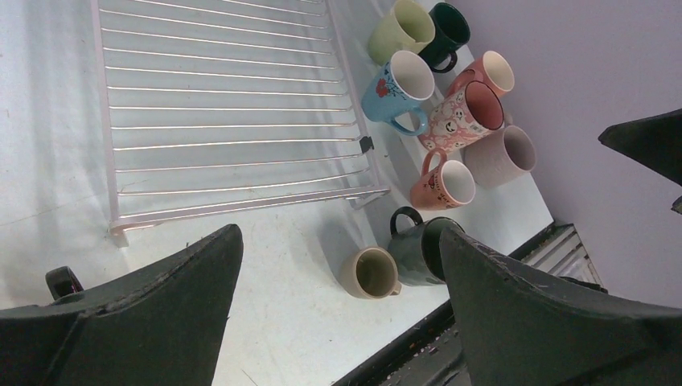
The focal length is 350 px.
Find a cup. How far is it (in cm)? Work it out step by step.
Location: (382, 104)
Edge pixels: (390, 123), (418, 56)
Size in pixels = √((418 - 390)² + (123 - 56)²) = 73 px
Actual size ≈ 10.8 cm
Distance = focal length · actual size / size in pixels = 350 · 10.8 / 73 = 51.8 cm
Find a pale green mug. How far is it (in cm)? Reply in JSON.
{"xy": [405, 28], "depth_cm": 60.4}
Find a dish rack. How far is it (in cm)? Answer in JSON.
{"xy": [235, 129], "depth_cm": 46.1}
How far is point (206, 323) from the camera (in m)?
0.11
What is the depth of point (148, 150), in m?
0.40
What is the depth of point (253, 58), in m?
0.51
